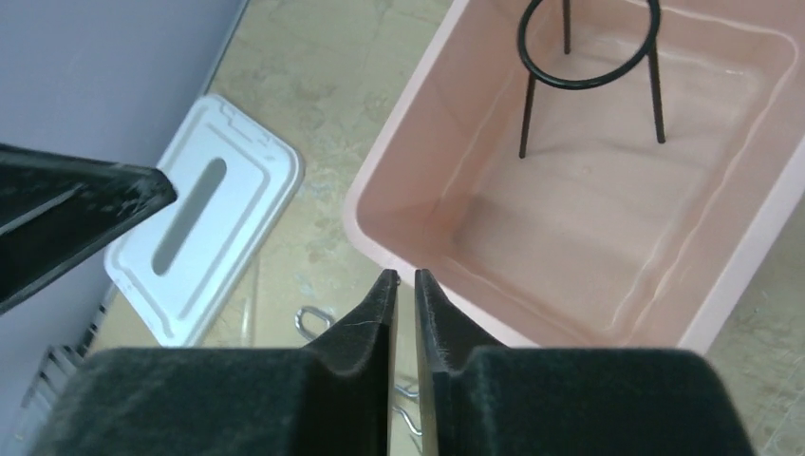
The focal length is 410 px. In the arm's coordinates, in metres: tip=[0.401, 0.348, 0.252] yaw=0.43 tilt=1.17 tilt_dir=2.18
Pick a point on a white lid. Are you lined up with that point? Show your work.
White lid: at (237, 190)
Spot straight below the gripper: (510, 311)
Gap right in the image ≈ -0.308 m
Gap up in the image ≈ 0.146 m
Image right, in the arm's axes = (cos(yaw), sin(yaw)) = (cos(0.43), sin(0.43)) = (0.909, 0.417)
Image up, in the arm's axes = (-sin(yaw), cos(yaw)) = (-0.417, 0.909)
Move = gap right × image right + gap up × image up = -0.308 × (0.909, 0.417) + 0.146 × (-0.417, 0.909) = (-0.341, 0.004) m
New position = tip + move = (0.401, 0.348) + (-0.341, 0.004) = (0.060, 0.352) m
Length of the move = √((-0.341)² + 0.004²) = 0.341 m
Lined up (within 0.02 m)? 0.341 ≥ 0.02, so no
